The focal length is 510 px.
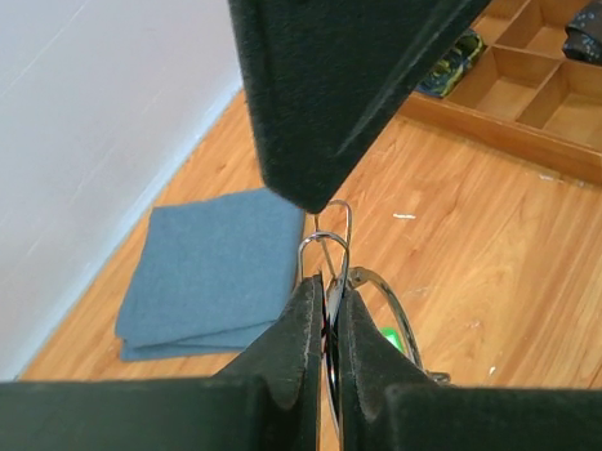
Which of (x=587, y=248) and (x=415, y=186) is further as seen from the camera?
(x=415, y=186)

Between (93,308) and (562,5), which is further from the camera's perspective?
(93,308)

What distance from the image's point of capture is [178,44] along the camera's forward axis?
0.774 m

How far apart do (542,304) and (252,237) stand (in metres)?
0.332

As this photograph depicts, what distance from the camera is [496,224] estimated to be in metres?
0.466

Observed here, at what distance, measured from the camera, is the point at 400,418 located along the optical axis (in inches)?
1.27

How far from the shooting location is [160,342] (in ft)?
1.942

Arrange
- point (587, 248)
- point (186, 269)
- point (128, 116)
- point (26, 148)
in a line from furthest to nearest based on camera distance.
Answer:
point (128, 116) → point (26, 148) → point (186, 269) → point (587, 248)

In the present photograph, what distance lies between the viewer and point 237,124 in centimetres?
78.8

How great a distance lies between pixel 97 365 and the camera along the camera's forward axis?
658mm

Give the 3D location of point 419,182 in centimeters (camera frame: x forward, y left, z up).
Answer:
(54.0, -12.9, 4.7)

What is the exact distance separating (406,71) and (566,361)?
0.369 metres

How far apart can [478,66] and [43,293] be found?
660mm

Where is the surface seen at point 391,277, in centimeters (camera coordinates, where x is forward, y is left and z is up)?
(49.6, -9.0, -5.2)

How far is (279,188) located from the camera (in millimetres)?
92

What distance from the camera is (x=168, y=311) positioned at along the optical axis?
0.613m

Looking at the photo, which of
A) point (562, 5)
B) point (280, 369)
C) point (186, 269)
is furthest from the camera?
point (186, 269)

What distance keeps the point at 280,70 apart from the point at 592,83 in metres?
0.482

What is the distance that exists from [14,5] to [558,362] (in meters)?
0.708

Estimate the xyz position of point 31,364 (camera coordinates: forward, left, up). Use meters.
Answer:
(0.733, 0.382, -0.197)

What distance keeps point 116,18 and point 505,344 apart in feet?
2.118

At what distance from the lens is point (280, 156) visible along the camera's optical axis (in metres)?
0.089

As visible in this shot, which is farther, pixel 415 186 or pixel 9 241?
pixel 9 241
